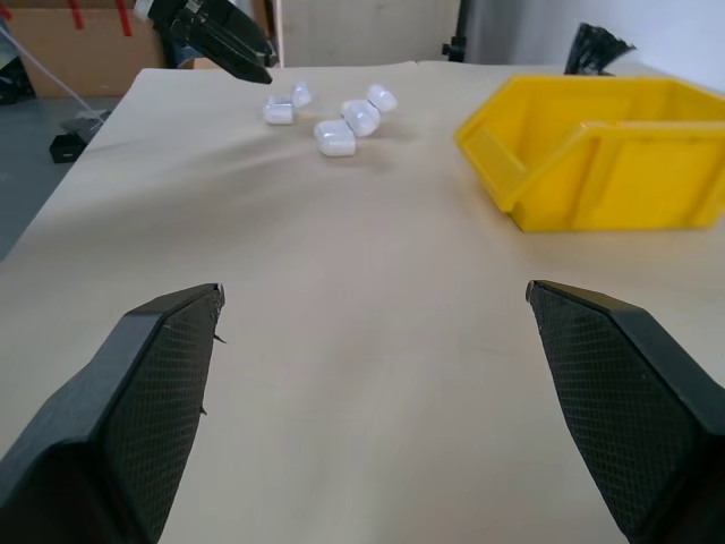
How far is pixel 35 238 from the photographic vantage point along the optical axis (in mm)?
292

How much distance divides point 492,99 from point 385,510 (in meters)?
0.290

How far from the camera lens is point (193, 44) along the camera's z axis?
36.2cm

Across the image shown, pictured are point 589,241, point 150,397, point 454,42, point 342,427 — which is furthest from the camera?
point 454,42

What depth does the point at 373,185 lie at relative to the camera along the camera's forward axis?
1.180 ft

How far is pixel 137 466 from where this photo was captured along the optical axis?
0.062 m

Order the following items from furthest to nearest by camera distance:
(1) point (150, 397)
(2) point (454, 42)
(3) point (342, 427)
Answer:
(2) point (454, 42)
(3) point (342, 427)
(1) point (150, 397)

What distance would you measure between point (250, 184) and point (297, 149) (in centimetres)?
7.9

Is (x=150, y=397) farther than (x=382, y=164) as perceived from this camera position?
No

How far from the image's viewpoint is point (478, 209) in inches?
13.11

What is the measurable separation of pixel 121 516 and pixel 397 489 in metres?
0.117

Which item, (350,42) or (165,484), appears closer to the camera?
(165,484)

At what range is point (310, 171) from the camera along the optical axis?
0.379 metres

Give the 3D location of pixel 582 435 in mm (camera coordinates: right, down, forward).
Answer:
(40, 28, 79)

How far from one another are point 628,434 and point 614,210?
0.263 m

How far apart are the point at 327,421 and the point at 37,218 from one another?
27.1 cm

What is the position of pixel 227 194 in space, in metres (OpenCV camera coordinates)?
(-0.101, -0.061, 0.342)

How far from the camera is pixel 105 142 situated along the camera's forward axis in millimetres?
422

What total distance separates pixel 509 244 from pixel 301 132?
253mm

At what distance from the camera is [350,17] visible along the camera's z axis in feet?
2.777

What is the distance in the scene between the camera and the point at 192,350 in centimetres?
8.3

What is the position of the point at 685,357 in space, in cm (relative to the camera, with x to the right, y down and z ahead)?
(4.8, 1.2, 6.5)

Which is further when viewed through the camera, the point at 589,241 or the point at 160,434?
the point at 589,241
